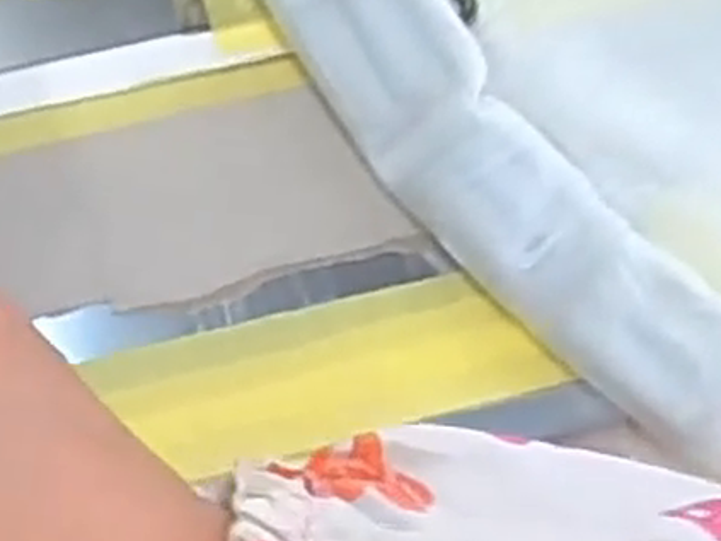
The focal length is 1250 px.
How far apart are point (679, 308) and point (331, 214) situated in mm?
80

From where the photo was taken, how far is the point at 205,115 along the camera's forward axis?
30.6 centimetres

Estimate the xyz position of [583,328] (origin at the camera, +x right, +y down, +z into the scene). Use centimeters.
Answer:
(4.9, 1.3, 29.0)

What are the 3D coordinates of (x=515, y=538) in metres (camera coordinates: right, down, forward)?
(0.022, 0.040, 0.194)

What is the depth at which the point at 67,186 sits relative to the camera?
29.3 cm

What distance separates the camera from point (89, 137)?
11.81 inches

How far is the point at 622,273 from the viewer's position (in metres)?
0.293

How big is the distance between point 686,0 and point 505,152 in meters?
0.067

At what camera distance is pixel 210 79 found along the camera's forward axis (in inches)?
12.18

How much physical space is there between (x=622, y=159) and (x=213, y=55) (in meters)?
0.102

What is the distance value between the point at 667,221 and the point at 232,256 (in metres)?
0.101

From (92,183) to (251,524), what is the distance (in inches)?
4.94

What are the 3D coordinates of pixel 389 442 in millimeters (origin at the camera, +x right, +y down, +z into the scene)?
(5, 30, 224)

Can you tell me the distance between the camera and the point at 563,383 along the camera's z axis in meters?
0.294

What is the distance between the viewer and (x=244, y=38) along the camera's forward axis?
12.27 inches

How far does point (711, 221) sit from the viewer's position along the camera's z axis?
12.00 inches

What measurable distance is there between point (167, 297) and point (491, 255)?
0.075 meters

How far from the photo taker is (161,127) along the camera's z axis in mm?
304
